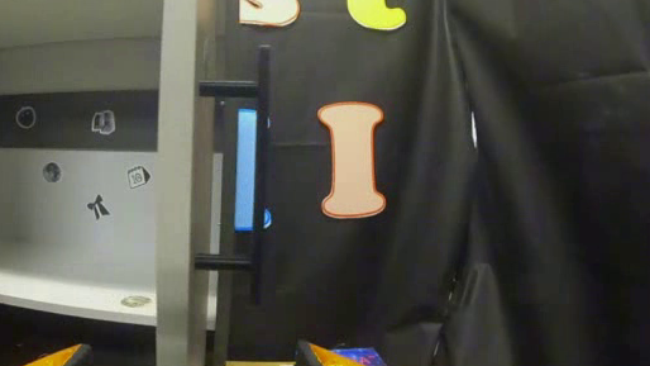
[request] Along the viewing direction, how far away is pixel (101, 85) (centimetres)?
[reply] Somewhere near 65.5 centimetres.
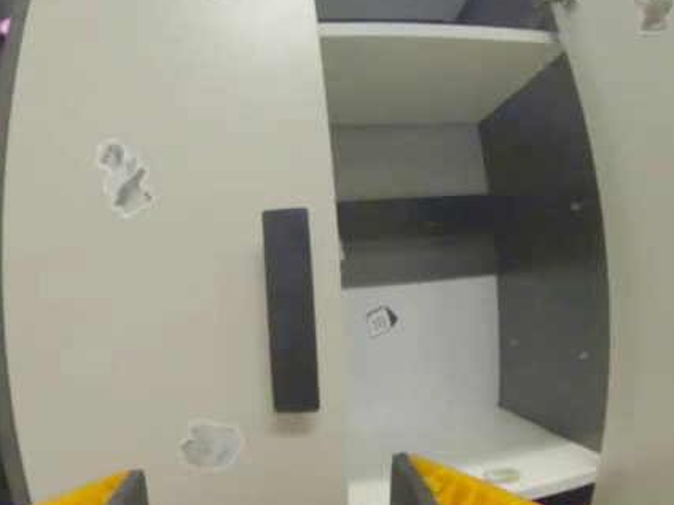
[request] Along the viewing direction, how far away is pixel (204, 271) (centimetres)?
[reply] Somewhere near 38.8 centimetres.
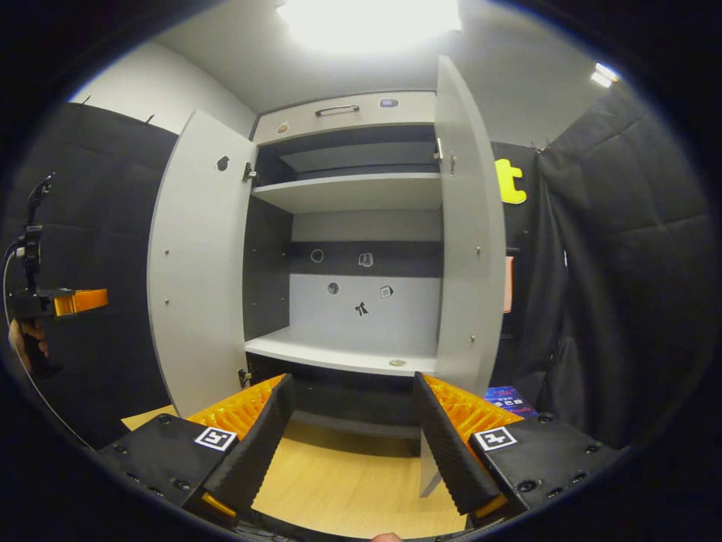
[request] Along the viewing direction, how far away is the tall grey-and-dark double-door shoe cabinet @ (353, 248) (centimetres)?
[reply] Somewhere near 79.8 centimetres.
